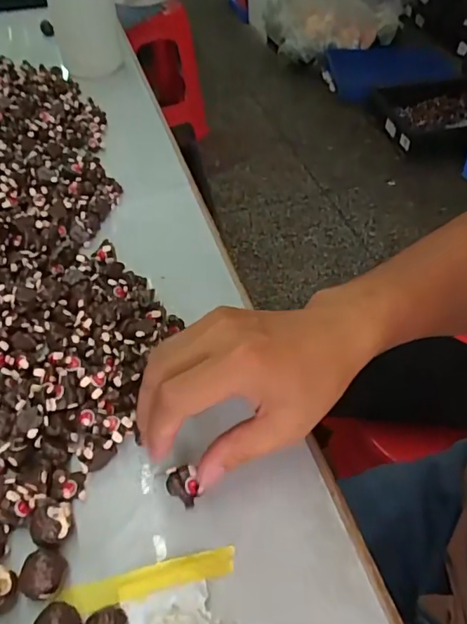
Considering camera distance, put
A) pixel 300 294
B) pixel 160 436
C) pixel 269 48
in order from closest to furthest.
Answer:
pixel 160 436 < pixel 300 294 < pixel 269 48

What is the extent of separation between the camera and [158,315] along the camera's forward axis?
0.418 meters

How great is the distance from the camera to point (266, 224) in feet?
5.366

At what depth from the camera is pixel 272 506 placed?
0.338m

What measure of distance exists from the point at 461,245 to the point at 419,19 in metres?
2.417

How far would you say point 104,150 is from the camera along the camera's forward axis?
0.619 m

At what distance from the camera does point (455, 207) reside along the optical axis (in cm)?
165.3

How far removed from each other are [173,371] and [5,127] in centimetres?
48.8

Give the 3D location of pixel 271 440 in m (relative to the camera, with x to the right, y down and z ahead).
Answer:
(0.022, 0.075, 0.312)

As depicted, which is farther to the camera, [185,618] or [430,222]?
[430,222]

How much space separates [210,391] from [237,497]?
0.297 feet

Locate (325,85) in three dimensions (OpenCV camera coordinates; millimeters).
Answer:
(375, -925, 2080)

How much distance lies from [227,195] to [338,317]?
57.86 inches

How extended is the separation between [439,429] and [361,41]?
6.478 feet

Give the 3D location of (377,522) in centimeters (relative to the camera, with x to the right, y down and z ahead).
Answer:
(12.5, 18.3, 47.0)

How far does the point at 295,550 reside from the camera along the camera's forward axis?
0.322 m

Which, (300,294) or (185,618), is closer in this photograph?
(185,618)

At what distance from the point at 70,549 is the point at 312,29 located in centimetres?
238.9

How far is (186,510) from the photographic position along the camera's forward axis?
0.331 m

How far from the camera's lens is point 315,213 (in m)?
1.675

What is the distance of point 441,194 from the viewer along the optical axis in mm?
1688

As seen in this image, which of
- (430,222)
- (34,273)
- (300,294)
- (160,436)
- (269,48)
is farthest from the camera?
(269,48)

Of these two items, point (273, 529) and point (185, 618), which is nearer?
point (185, 618)
